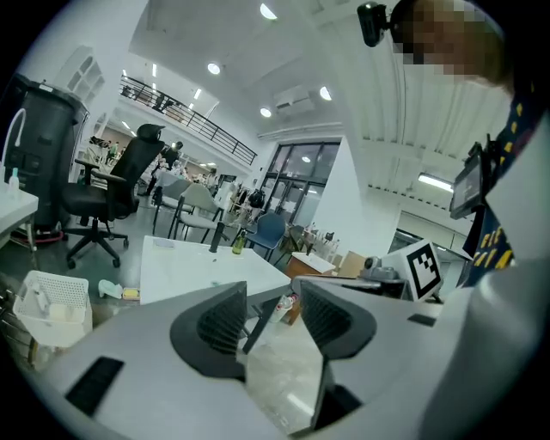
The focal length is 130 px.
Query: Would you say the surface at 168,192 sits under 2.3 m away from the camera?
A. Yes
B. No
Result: A
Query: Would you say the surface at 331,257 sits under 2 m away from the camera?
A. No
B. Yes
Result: A
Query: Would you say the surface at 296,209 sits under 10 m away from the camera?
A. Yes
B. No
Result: A
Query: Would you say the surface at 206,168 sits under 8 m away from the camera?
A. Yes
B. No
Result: A
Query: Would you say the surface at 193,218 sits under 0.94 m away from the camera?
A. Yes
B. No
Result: B
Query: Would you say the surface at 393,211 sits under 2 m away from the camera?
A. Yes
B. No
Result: B
